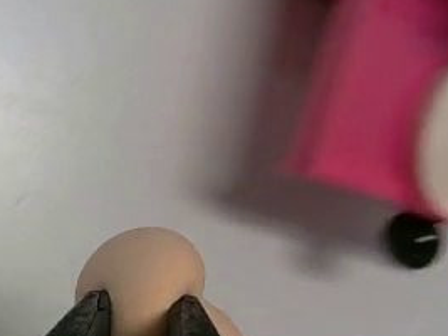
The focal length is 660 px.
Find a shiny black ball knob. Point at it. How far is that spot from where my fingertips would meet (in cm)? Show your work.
Where the fingertips would meet: at (141, 307), depth: about 14.9 cm
Shiny black ball knob: at (415, 242), depth: about 32.5 cm
Forward = object depth - fingertip depth = 32.5 - 14.9 = 17.6 cm
Right of the fingertips: about 12.9 cm
Down from the fingertips: about -1.2 cm
Straight-line distance = sqrt(forward^2 + right^2 + down^2) = sqrt(17.6^2 + 12.9^2 + (-1.2)^2) = 21.9 cm
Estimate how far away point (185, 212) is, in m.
0.35
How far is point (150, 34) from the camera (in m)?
0.33
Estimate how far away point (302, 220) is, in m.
0.39
